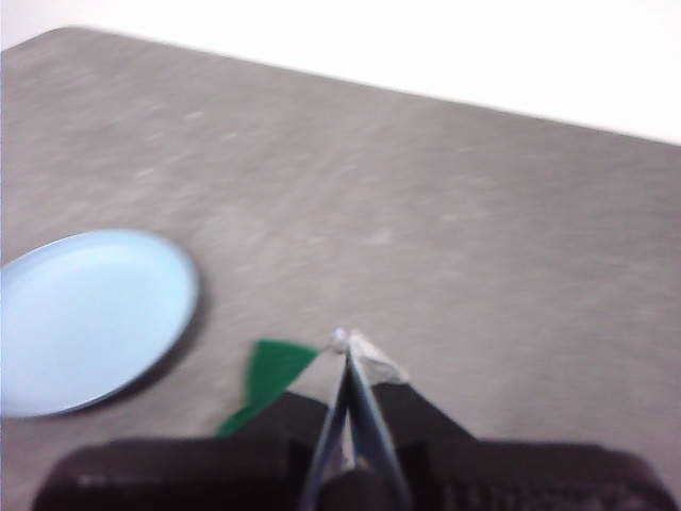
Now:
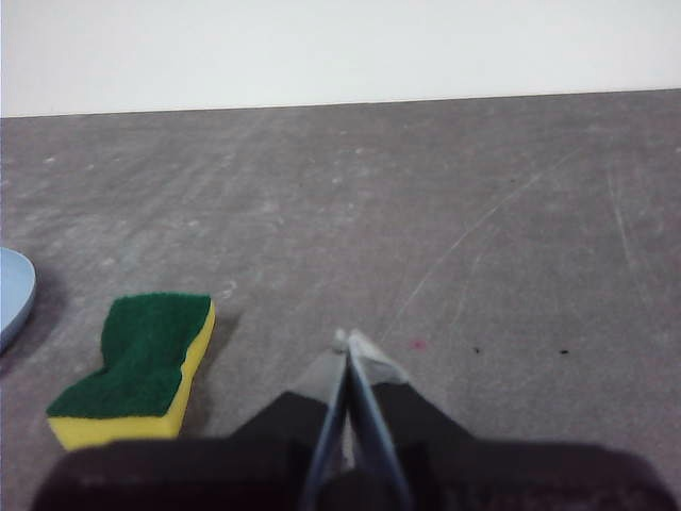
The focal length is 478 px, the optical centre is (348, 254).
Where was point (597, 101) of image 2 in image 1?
out of view
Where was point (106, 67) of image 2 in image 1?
[251, 17]
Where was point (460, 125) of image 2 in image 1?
[586, 170]
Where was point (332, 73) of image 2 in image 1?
[470, 73]
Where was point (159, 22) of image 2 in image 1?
out of view
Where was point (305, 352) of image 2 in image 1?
hidden
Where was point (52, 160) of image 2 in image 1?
[195, 116]
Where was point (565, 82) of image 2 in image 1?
out of view
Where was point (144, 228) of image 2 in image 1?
[276, 233]
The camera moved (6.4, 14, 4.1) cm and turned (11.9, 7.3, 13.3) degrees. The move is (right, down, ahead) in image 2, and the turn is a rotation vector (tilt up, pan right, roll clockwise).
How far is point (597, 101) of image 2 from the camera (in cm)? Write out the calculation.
Same point in image 1: out of view, so can't triangulate
Estimated depth ≈ 68.3 cm
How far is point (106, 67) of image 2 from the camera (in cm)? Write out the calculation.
Same point in image 1: (251, 17)
Lens distortion: small
Corrected for the turn = (251, 17) rotated by (-11.9, -7.3, -13.3) degrees = (156, 157)
Shift in y = 157 - 67 = 90 px
Pixels from centre = 157 - 254 = -97 px
Depth = (focal length × move down - pixels from centre × move ahead) / shift = (478 × 14 - (-97) × 4.1) / 90 = (6692 - (-397.7)) / 90 = 7089.7 / 90 = 78.8 cm
